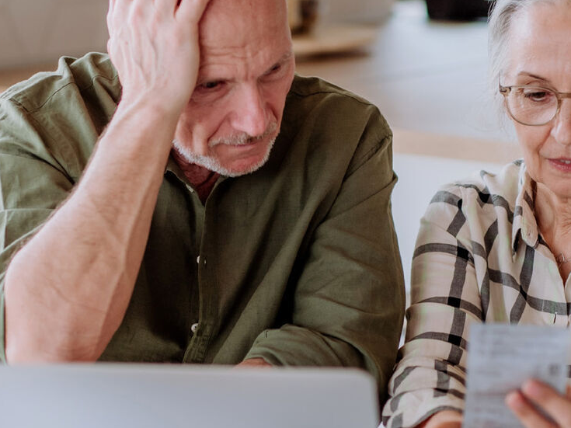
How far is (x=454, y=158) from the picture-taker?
88.2 inches

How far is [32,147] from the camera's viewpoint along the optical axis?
4.63ft

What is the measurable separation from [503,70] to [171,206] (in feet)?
1.32

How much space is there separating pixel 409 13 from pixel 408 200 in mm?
1401

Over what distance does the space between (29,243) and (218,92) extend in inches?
9.7

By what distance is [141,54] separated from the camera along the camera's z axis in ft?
4.32

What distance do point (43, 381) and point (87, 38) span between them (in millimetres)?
2063

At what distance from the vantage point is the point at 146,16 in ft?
4.29

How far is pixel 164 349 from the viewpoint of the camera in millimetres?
1446

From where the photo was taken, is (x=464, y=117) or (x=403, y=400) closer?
(x=403, y=400)

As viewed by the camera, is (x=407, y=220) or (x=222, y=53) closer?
(x=222, y=53)

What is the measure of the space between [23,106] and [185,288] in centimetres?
27

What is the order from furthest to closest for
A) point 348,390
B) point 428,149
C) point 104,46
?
point 104,46 > point 428,149 > point 348,390

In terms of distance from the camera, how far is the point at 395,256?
1470 millimetres

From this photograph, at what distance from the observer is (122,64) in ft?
4.41

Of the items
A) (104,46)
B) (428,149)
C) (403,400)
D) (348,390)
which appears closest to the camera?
(348,390)

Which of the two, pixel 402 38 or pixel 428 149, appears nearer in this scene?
pixel 428 149

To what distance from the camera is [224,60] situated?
1310 millimetres

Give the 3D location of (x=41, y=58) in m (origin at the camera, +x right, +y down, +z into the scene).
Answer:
(-0.52, -0.34, 2.82)

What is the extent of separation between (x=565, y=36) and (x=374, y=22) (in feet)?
7.49

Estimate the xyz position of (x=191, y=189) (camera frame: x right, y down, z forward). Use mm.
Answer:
(-104, -27, 1437)

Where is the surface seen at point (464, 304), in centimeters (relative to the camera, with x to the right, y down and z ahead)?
(19, 10, 138)

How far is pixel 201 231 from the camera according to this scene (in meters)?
1.45
